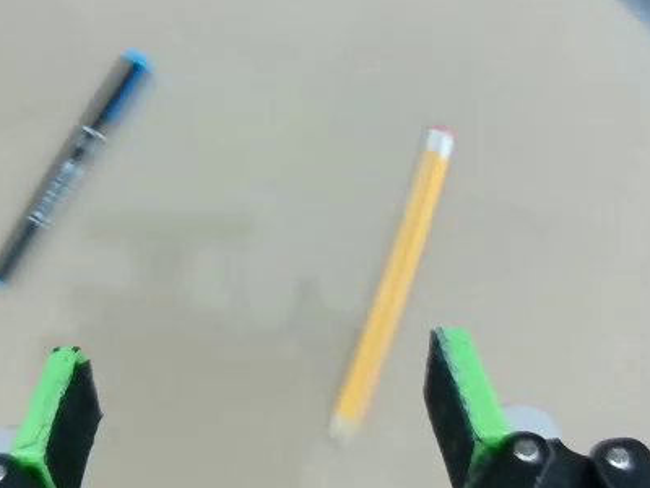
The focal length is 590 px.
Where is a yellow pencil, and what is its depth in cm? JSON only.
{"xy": [394, 283], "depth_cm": 30.6}
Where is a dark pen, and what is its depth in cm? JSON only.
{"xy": [69, 173], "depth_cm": 27.8}
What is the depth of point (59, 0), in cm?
28.4
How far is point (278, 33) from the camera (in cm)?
30.4
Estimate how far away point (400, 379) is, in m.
0.304
